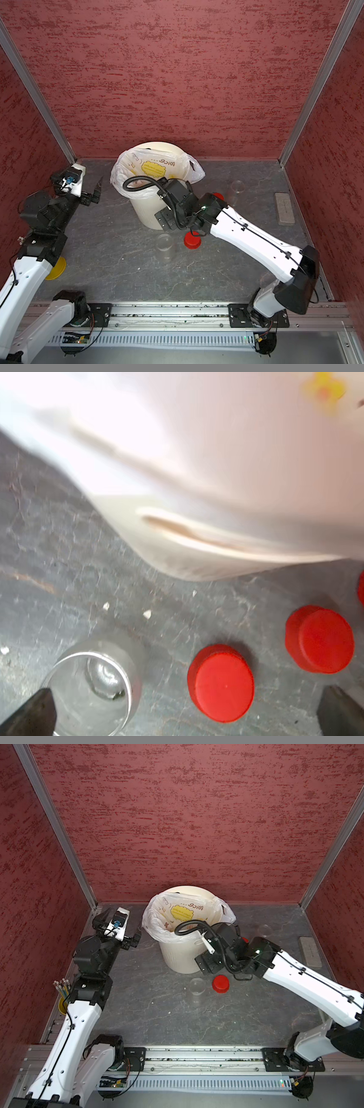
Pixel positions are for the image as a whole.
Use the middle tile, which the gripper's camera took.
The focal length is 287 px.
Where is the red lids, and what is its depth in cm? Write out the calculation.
Location: (221, 683)
Edge pixels: (194, 703), (247, 664)
Span in the image = √((247 - 194)² + (703 - 664)²) = 66 px
Physical span ≈ 6.7 cm
Distance = focal length · physical span / span in the image = 287 · 6.7 / 66 = 29.1 cm
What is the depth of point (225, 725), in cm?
31.9
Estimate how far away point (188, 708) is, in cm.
32.0
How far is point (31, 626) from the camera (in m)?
0.324
